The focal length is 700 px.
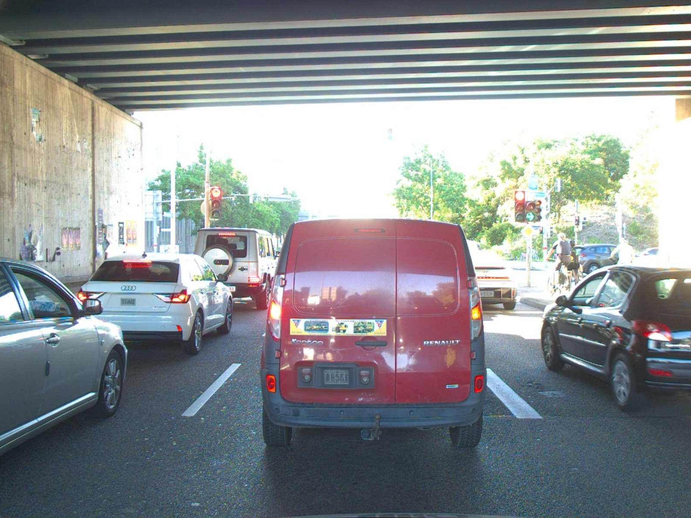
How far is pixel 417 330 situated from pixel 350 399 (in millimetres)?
678

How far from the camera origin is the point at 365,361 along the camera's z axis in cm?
506

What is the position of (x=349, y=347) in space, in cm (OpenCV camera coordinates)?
(3, 62, 508)

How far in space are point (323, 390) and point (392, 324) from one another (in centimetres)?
68

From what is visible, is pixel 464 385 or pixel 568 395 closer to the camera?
pixel 464 385

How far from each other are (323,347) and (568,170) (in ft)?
219

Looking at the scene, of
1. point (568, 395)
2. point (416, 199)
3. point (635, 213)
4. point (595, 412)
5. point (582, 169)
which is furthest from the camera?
point (416, 199)

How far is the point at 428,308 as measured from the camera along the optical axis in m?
5.08

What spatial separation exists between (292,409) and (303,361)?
340 millimetres

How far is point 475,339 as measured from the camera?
5098mm

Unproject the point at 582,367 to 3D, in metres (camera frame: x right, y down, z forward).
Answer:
(2.94, 1.29, 8.54)

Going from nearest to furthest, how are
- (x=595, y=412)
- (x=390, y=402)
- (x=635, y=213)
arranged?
(x=390, y=402) → (x=595, y=412) → (x=635, y=213)

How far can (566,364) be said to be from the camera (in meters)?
8.77

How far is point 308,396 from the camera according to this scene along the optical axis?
16.6ft

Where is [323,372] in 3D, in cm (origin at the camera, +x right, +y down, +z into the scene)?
(-16, 79, 510)

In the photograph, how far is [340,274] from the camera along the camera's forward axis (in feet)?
16.7

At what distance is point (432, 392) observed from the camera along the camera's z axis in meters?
5.02

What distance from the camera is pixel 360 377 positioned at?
5017mm

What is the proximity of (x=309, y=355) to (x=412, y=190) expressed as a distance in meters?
68.8

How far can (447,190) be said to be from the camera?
6948 cm

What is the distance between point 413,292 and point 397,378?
603 millimetres

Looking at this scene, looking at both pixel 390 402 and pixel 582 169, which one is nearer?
pixel 390 402

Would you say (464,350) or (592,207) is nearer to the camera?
(464,350)
